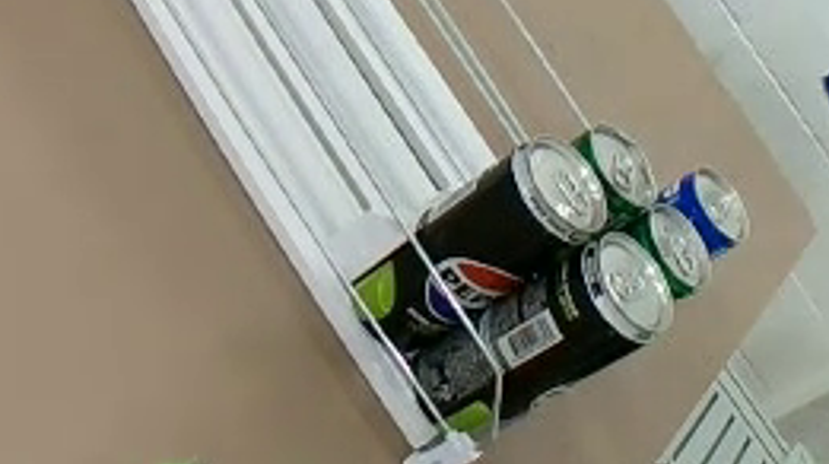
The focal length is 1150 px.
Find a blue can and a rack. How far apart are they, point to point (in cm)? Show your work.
Blue can: pixel (706, 198), depth ≈ 67.0 cm
Rack: pixel (296, 55), depth ≈ 67.5 cm
Offset in the image plane ≈ 25.7 cm
Depth offset = 67.5 - 67.0 = 0.5 cm
Straight-line distance = √(offset in the image plane² + depth offset²) = √(25.7² + 0.5²) = 25.7 cm
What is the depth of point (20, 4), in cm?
53.1
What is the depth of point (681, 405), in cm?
80.0
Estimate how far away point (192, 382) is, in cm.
49.3
